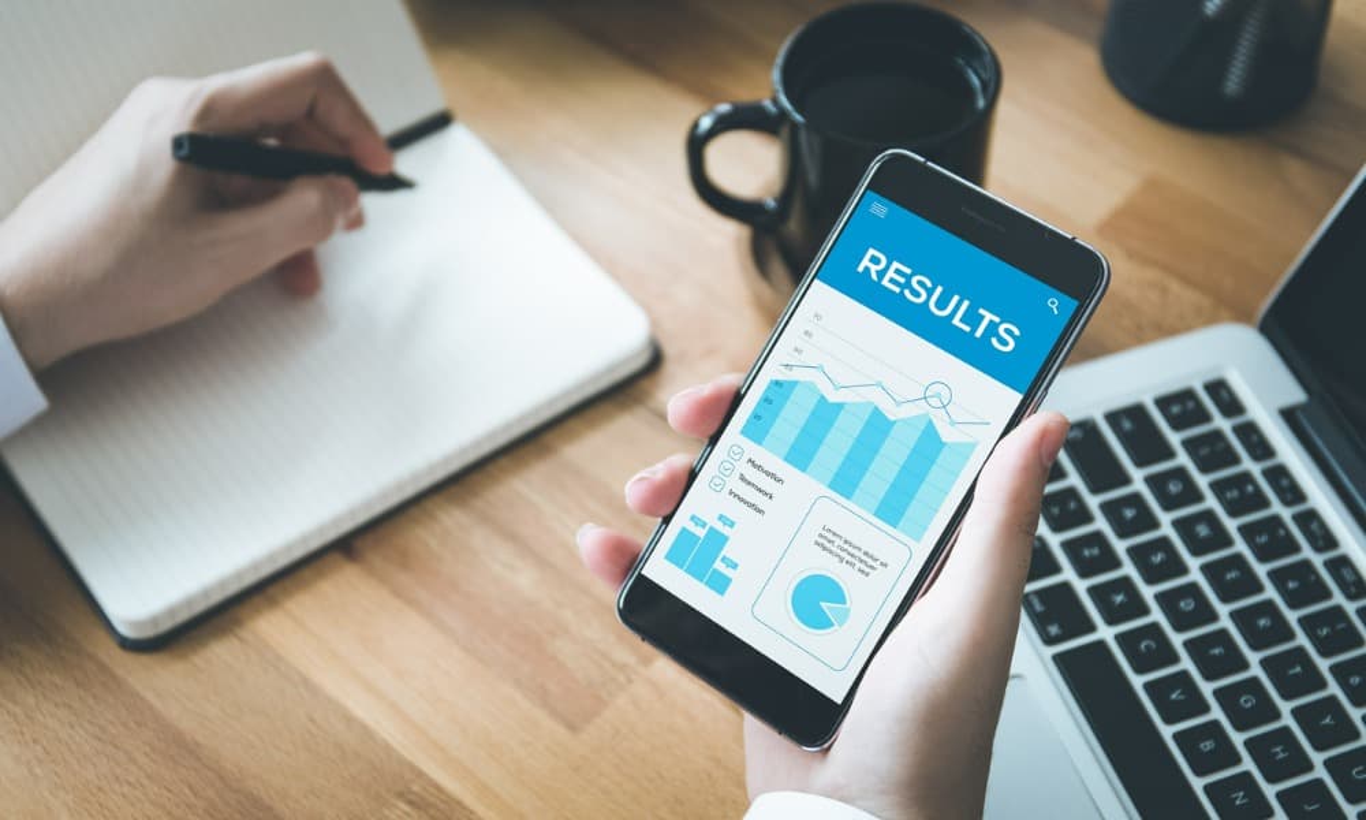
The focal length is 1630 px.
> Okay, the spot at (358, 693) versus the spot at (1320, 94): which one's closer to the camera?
the spot at (358, 693)
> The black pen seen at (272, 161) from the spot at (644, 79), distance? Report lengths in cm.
about 22.1cm
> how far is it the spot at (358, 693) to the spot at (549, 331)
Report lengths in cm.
about 19.2cm
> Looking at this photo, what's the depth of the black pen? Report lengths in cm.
about 76.7cm
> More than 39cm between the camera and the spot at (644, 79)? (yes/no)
yes
